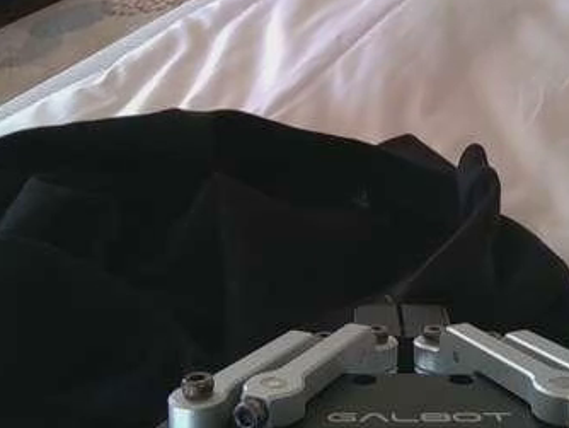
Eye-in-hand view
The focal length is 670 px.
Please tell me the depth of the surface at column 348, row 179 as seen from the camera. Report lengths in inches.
about 13.3 inches
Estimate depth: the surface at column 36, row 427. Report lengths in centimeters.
about 27.4 centimeters
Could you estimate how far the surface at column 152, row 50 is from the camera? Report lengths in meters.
about 0.664 meters
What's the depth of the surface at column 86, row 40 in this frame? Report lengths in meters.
about 2.619 meters
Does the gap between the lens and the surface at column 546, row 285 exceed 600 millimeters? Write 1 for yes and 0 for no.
0
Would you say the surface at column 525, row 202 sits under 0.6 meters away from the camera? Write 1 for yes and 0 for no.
1
